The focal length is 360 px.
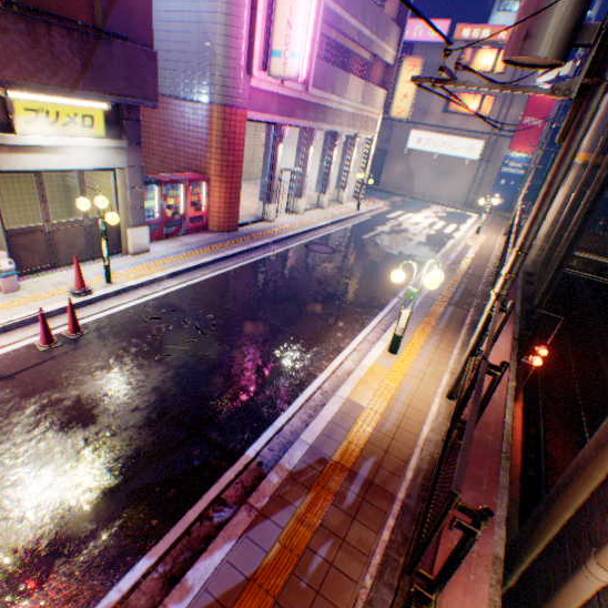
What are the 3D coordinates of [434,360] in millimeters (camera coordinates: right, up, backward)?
(3084, -1346, -8543)

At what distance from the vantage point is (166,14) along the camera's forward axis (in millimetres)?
12381

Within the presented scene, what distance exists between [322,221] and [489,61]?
875 inches

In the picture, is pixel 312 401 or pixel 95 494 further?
pixel 312 401

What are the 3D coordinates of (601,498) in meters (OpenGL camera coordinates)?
(3.41, -2.24, -4.16)

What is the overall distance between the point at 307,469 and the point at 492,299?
13.8 feet

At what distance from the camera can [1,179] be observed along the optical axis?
32.7 ft

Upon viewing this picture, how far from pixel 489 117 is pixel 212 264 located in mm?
28737

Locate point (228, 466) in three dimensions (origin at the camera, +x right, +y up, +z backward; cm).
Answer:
(-115, -246, -522)

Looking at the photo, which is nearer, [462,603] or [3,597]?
[462,603]

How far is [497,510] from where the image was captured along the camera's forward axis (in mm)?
4865

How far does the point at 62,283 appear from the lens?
882 centimetres

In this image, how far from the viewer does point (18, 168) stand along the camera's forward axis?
769 cm

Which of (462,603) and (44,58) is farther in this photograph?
(44,58)

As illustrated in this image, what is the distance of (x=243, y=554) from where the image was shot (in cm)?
400

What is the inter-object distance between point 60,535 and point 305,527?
2.94 metres

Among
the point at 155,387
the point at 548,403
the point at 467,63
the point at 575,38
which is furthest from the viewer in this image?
the point at 467,63

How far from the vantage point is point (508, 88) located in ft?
17.5

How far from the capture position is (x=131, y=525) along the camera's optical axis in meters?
4.24

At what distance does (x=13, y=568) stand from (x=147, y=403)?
2.71 meters

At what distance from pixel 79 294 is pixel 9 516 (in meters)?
5.44

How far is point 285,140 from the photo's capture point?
2792cm

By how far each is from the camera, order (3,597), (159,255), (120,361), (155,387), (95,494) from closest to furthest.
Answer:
1. (3,597)
2. (95,494)
3. (155,387)
4. (120,361)
5. (159,255)
